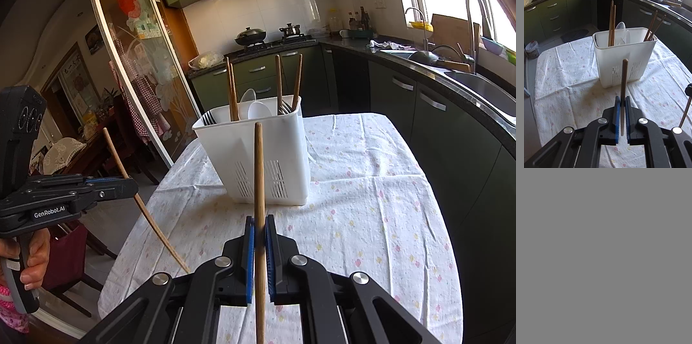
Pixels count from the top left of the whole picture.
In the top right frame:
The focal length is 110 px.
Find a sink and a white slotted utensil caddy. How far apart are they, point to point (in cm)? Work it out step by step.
Sink: pixel (690, 15), depth ~ 82.2 cm
White slotted utensil caddy: pixel (624, 56), depth ~ 24.1 cm
Gap in the image plane ~ 86.5 cm
Depth gap = 82.2 - 24.1 = 58.1 cm
Straight-line distance = sqrt(gap in the image plane**2 + depth gap**2) = sqrt(86.5**2 + 58.1**2) = 104.2 cm
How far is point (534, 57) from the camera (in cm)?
130.1
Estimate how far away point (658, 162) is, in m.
0.041
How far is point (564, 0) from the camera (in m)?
1.220
